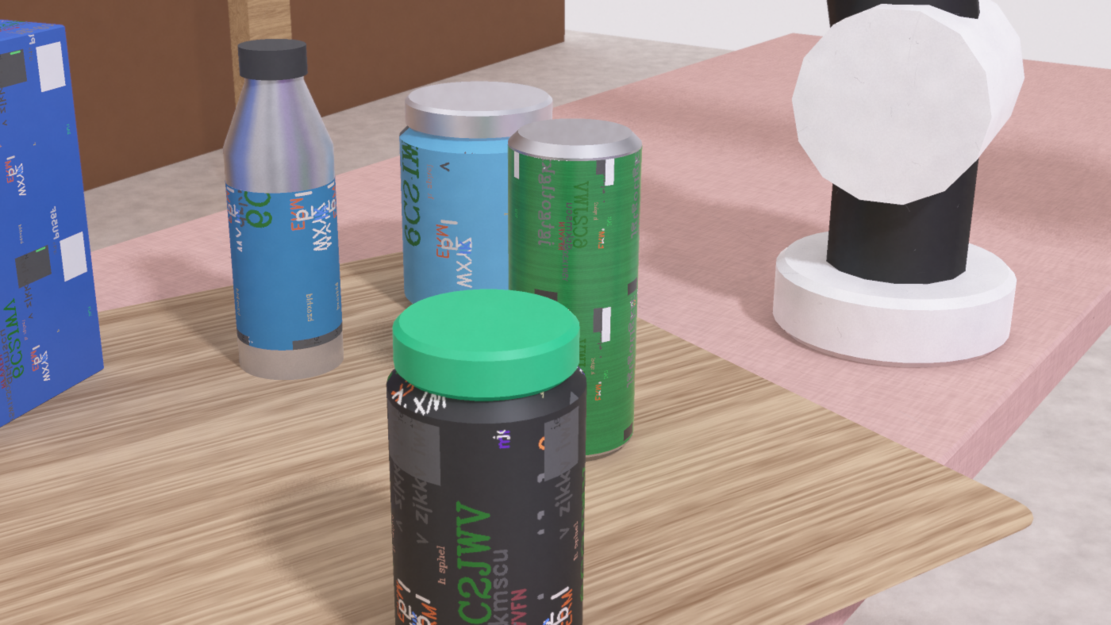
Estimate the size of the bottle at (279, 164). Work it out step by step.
Real span: about 15.6 cm
Edge pixels: (272, 39), (291, 379)
Span in the image = sqrt((291 - 272)^2 + (379 - 39)^2) = 341 px
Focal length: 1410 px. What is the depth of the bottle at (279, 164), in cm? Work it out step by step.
Distance = focal length * real span / span in the image = 1410 * 15.6 / 341 = 64.5 cm
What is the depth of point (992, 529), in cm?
53.4
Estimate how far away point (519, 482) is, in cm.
40.6
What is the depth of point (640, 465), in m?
0.581
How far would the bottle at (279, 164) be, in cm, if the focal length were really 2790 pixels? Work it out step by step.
Distance = focal length * real span / span in the image = 2790 * 15.6 / 341 = 127.6 cm
